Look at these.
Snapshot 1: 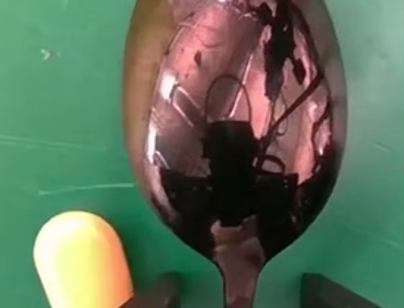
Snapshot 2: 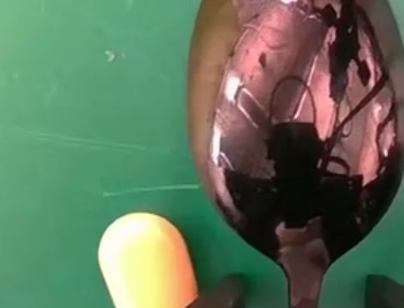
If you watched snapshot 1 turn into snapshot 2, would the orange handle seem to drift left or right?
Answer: right
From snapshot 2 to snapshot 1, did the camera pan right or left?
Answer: right
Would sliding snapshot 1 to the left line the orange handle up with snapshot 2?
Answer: no
